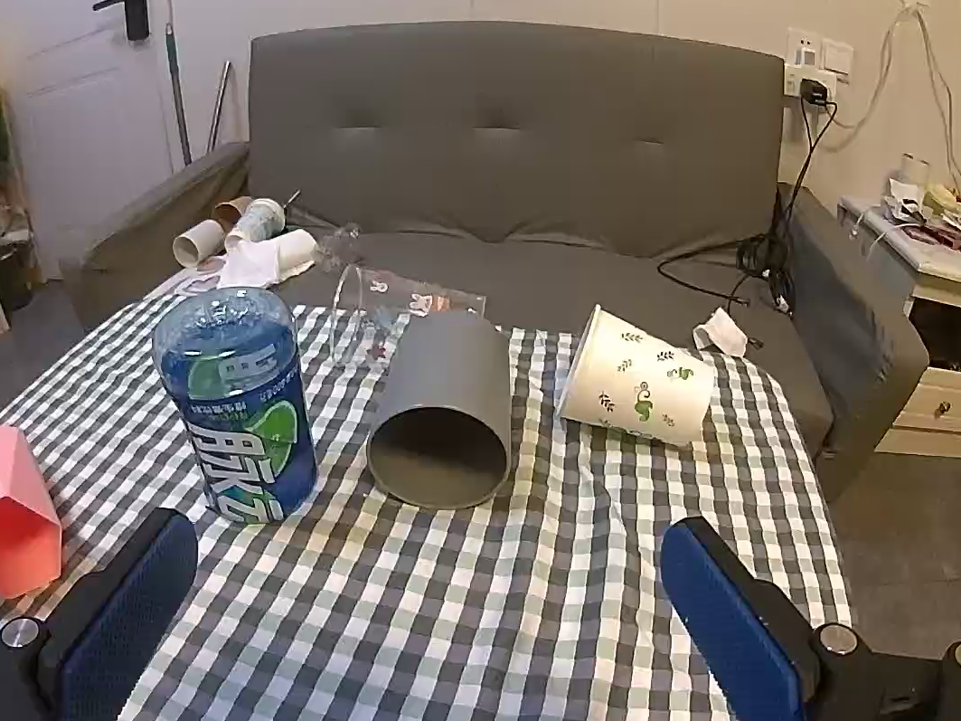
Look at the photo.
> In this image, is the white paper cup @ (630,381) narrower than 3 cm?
No
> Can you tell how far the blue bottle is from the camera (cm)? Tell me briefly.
It's about 23.2 cm away.
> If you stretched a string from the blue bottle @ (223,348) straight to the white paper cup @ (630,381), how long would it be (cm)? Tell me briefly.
My estimate is 21.0 cm.
